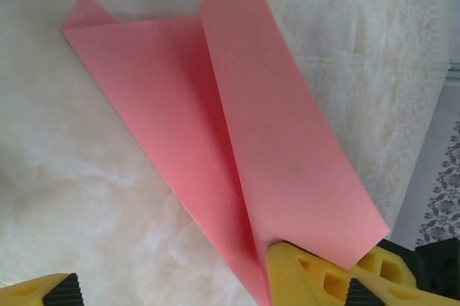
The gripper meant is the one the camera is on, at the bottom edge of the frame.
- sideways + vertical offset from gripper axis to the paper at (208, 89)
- Shift 3 millimeters left and 35 millimeters up.
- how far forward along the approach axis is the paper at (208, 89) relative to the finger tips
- It's 90 millimeters.
